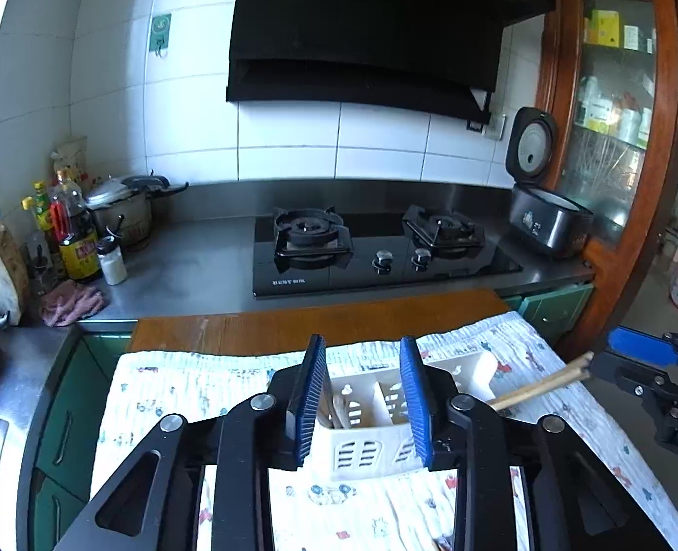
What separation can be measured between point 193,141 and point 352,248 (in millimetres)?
616

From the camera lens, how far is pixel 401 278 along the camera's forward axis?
0.715 m

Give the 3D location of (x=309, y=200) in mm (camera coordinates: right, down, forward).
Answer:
(-101, -251, 1005)

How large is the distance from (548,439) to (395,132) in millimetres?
1059

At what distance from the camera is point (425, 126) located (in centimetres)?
96.6

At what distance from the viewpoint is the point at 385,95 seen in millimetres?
831

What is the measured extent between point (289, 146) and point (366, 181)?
28.6cm

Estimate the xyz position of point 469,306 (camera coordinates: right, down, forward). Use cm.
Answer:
(27.9, 6.8, 61.3)

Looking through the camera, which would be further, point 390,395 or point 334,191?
point 334,191

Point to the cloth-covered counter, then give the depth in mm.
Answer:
[160,393], 380 mm

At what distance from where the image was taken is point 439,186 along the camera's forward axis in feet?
3.541

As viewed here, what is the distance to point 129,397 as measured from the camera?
36.1 centimetres

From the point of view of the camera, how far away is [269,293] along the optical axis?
2.079 feet

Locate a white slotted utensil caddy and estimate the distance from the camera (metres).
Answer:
[359,448], 0.250 metres

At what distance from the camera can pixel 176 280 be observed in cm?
64.8

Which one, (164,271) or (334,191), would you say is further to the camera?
(334,191)

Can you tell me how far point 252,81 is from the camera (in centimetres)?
73.0

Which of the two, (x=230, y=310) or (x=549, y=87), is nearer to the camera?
(x=230, y=310)

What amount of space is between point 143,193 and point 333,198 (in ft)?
2.036
